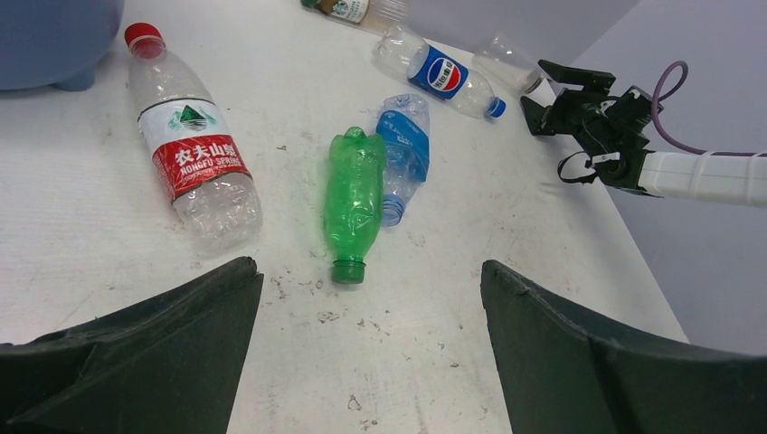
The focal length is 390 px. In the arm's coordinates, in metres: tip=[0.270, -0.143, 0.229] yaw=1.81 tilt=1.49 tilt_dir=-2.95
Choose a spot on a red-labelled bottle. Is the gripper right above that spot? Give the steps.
Red-labelled bottle: at (206, 176)
Spot straight below the gripper: (241, 375)
Offset right in the picture ≈ -0.069 m
Offset up in the picture ≈ 0.136 m
Picture right, in the arm's axes = (cos(yaw), sin(yaw)) = (cos(1.81), sin(1.81)) = (-0.237, 0.972)
Picture up, in the arm's axes = (-sin(yaw), cos(yaw)) = (-0.972, -0.237)
Move = offset right × picture right + offset up × picture up = -0.069 × (-0.237, 0.972) + 0.136 × (-0.972, -0.237) = (-0.116, -0.099) m
Target = tip + move = (0.270, -0.143) + (-0.116, -0.099) = (0.154, -0.242) m
Distance to move = √((-0.116)² + (-0.099)²) = 0.153 m
Lined up (within 0.02 m)? 0.153 ≥ 0.02, so no
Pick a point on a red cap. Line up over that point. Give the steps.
Red cap: at (139, 31)
Spot straight below the gripper: (241, 375)
Offset right in the picture ≈ -0.164 m
Offset up in the picture ≈ 0.277 m
Picture right, in the arm's axes = (cos(yaw), sin(yaw)) = (cos(1.81), sin(1.81)) = (-0.237, 0.972)
Picture up, in the arm's axes = (-sin(yaw), cos(yaw)) = (-0.972, -0.237)
Move = offset right × picture right + offset up × picture up = -0.164 × (-0.237, 0.972) + 0.277 × (-0.972, -0.237) = (-0.230, -0.225) m
Target = tip + move = (0.270, -0.143) + (-0.230, -0.225) = (0.040, -0.368) m
Distance to move = √((-0.230)² + (-0.225)²) = 0.322 m
Lined up before the move (within 0.02 m)? 0.322 ≥ 0.02, so no
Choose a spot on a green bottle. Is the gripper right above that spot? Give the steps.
Green bottle: at (358, 151)
Spot straight below the gripper: (241, 375)
Offset right in the picture ≈ 0.058 m
Offset up in the picture ≈ 0.213 m
Picture right, in the arm's axes = (cos(yaw), sin(yaw)) = (cos(1.81), sin(1.81)) = (-0.237, 0.972)
Picture up, in the arm's axes = (-sin(yaw), cos(yaw)) = (-0.972, -0.237)
Move = offset right × picture right + offset up × picture up = 0.058 × (-0.237, 0.972) + 0.213 × (-0.972, -0.237) = (-0.221, 0.006) m
Target = tip + move = (0.270, -0.143) + (-0.221, 0.006) = (0.049, -0.137) m
Distance to move = √((-0.221)² + 0.006²) = 0.221 m
Lined up (within 0.02 m)? 0.221 ≥ 0.02, so no
